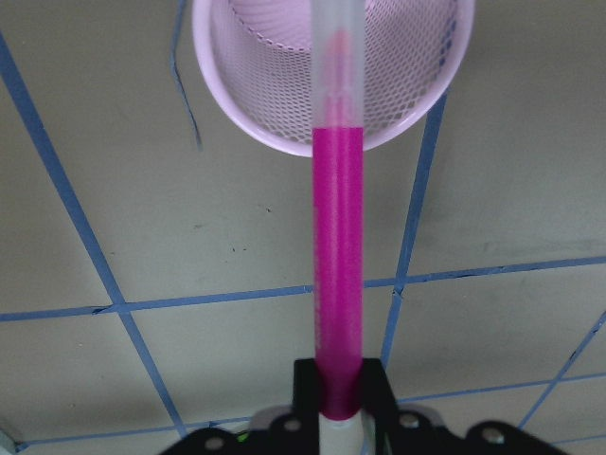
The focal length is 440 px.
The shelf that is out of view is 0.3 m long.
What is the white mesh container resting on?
the tiled floor
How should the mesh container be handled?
gently, by its rim
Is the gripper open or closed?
The gripper is closed around a pink, pen-like object.
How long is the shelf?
The shelf is 0.3 m long.
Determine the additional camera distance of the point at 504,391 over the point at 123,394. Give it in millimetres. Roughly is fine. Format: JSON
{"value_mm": 100}
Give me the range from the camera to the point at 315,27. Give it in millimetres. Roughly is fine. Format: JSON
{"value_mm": 121}
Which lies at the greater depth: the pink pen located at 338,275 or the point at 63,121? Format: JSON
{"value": "point at 63,121"}
